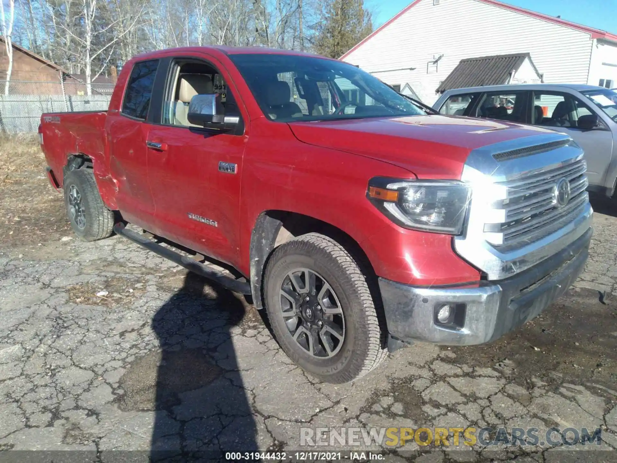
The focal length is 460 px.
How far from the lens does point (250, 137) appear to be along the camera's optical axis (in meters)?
2.95

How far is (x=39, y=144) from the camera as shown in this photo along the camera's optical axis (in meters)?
14.3

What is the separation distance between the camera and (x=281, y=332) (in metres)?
3.03

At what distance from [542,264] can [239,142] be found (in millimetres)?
1974

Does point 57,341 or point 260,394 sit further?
point 57,341

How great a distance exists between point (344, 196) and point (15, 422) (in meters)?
2.21

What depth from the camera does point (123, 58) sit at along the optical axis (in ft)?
128

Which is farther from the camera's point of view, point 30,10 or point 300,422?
point 30,10

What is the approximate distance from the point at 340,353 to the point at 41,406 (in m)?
1.78

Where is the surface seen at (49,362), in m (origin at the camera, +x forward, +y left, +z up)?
(3.12, 1.77, -0.89)

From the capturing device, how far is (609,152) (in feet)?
20.3

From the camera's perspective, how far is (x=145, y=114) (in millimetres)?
3996

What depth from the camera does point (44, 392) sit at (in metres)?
2.80

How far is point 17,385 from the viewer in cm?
287

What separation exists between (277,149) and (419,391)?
5.59ft

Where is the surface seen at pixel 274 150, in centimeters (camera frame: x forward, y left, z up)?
(278, 21, 49)

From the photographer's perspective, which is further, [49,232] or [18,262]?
[49,232]

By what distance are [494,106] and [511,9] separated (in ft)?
57.0

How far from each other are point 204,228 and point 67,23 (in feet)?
114

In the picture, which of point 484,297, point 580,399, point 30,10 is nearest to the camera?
point 484,297

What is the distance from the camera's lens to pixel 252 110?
3027 millimetres

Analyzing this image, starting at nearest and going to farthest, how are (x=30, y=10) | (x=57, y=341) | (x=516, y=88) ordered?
1. (x=57, y=341)
2. (x=516, y=88)
3. (x=30, y=10)

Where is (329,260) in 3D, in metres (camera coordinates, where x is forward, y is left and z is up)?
(2.56, -0.12, -0.17)
